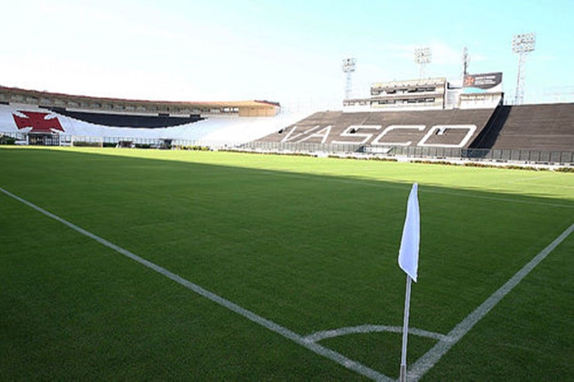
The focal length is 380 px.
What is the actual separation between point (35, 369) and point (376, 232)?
6.44m

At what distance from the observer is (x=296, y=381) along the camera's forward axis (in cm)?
298

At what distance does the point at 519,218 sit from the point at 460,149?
122ft

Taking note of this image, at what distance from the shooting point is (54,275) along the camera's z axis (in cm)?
500

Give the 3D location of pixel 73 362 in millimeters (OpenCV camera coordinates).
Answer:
(-1746, 1408, 3139)

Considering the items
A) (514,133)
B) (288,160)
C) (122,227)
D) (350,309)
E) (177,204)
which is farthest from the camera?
(514,133)

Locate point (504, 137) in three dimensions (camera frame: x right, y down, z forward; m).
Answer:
(28.58, -7.04, 50.38)

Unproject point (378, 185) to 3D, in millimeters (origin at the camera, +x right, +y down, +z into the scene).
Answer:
(4230, -262, 17656)

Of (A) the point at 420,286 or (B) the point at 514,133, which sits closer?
(A) the point at 420,286

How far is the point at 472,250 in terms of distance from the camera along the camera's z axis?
692 centimetres

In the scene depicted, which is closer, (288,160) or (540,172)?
(540,172)

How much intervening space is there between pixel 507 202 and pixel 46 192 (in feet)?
50.5

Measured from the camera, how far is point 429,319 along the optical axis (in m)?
4.10

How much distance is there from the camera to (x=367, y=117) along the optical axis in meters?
66.6

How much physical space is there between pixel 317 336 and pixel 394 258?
299 centimetres

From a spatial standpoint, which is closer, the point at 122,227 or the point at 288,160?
the point at 122,227

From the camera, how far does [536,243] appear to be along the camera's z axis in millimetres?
7633

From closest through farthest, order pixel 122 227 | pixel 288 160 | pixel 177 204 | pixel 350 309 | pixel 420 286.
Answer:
1. pixel 350 309
2. pixel 420 286
3. pixel 122 227
4. pixel 177 204
5. pixel 288 160

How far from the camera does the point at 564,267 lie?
615cm

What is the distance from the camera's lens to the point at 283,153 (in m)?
58.2

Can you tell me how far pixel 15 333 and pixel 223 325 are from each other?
1.91 metres

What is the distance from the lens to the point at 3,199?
1092 cm

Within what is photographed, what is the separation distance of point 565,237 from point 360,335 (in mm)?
7062
